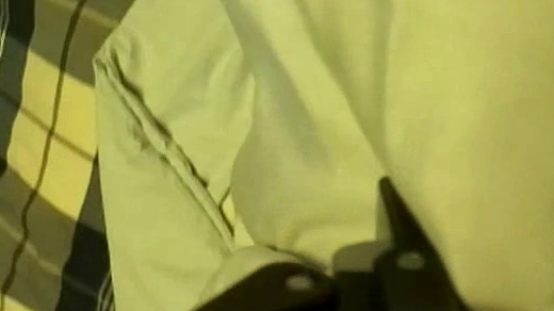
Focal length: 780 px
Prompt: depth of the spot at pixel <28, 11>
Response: 95.7 cm

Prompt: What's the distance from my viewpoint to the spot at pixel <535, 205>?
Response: 12.5 cm

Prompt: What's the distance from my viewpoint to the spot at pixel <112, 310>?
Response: 90.9 cm

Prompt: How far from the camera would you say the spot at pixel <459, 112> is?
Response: 12.9 cm

